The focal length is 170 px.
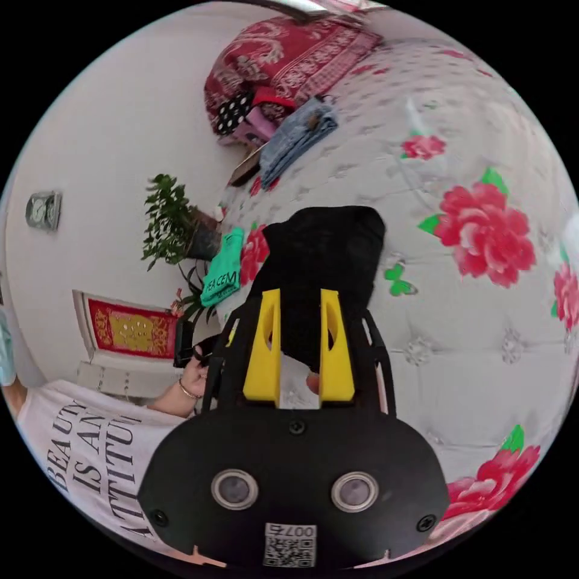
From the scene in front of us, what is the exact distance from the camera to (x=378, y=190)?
26.8 centimetres

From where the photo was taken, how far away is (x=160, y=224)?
0.748 meters

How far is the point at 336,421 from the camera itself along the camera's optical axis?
0.045 m

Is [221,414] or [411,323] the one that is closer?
[221,414]

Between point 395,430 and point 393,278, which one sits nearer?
point 395,430

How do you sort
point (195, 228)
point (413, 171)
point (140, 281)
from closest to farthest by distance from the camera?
point (413, 171)
point (195, 228)
point (140, 281)

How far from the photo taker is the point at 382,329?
22.2 cm

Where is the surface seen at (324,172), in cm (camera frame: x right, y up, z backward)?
(9.6, 34.4, -39.3)

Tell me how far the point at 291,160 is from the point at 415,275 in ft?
1.995

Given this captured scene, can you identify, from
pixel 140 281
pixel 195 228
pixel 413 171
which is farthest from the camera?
pixel 140 281

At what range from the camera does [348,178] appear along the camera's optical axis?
32.8 centimetres

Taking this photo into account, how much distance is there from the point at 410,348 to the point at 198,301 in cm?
155.2

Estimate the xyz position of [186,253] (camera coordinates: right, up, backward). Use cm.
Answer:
(-59.2, 24.5, -83.6)

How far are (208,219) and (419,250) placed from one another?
1.301 meters

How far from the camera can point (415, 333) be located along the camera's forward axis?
18.7cm

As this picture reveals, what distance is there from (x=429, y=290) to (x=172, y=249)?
1.013 metres

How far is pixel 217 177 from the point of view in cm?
110.7

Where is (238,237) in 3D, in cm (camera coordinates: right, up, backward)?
(-22.7, 25.8, -69.5)

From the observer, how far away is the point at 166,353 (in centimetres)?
194.5

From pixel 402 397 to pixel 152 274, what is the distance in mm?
1818

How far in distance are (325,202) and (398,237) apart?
21.4cm

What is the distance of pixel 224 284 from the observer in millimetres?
629

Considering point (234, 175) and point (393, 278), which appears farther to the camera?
point (234, 175)
